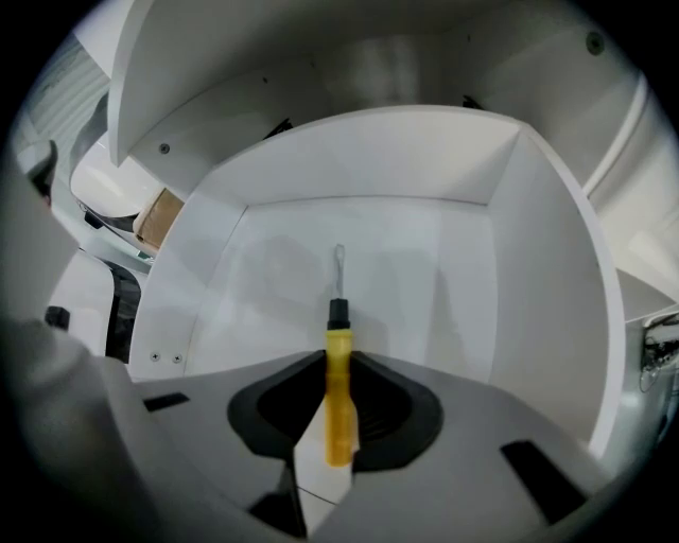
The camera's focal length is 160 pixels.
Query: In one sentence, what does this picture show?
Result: It shows a gripper holding a yellow-handled screwdriver above an empty white drawer.
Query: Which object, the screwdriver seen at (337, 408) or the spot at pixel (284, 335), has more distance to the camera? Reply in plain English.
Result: The spot at pixel (284, 335), by depth.
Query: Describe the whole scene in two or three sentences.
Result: A gripper holds a screwdriver with a yellow and black handle over an empty white drawer that is pulled out of a white cabinet. The wide-angle view has dark, rounded corners. Other white and grey equipment and a small brown object can be seen off to the left.
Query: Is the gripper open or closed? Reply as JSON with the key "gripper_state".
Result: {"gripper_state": "closed"}
